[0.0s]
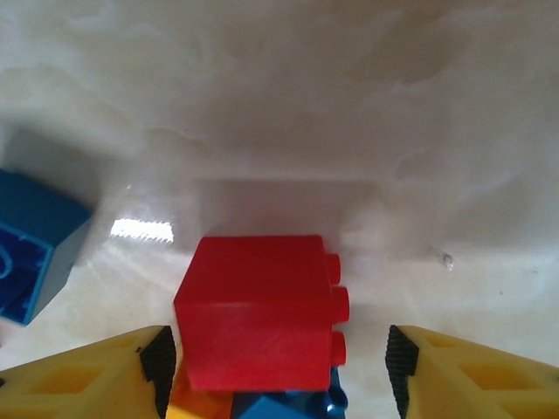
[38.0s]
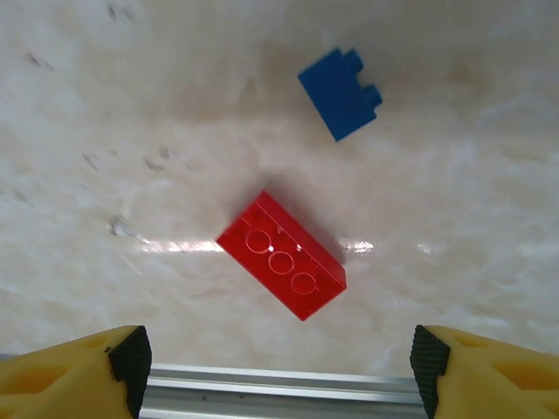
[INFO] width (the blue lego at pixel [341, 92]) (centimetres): 2.0
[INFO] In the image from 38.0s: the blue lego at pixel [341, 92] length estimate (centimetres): 3.1
